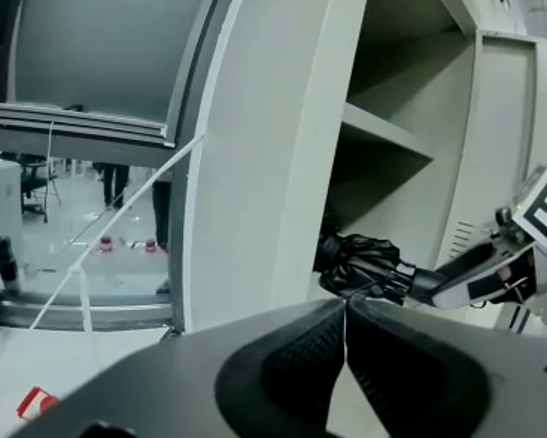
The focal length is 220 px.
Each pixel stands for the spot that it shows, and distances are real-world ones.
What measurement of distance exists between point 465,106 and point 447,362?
372mm

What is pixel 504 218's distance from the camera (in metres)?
0.16

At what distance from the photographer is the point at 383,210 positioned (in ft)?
1.29

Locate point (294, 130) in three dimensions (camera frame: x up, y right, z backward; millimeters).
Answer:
(54, 11, -131)

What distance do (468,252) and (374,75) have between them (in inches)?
16.22

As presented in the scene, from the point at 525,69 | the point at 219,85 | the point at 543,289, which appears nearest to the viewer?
the point at 543,289

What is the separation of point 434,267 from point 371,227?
151 mm

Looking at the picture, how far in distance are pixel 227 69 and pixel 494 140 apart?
46.0cm

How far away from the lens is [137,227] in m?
1.00

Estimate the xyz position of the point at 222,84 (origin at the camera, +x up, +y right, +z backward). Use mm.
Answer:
(239, -104, -378)

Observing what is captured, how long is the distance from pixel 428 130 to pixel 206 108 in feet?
2.05

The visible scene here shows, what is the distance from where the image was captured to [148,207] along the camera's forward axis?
96.1 centimetres

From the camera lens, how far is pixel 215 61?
2.056 feet

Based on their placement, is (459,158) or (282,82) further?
(459,158)

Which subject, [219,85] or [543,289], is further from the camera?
[219,85]

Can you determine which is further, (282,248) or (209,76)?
(209,76)

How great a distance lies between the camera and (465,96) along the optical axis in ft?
0.75

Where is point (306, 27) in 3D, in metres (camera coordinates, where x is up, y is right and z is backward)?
(0.134, 0.015, -0.126)

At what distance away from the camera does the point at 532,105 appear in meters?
0.15

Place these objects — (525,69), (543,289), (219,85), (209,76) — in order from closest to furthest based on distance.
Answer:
(543,289), (525,69), (219,85), (209,76)

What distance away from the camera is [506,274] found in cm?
13.9

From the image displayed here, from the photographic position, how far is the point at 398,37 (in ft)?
1.04

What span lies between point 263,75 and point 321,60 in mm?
94
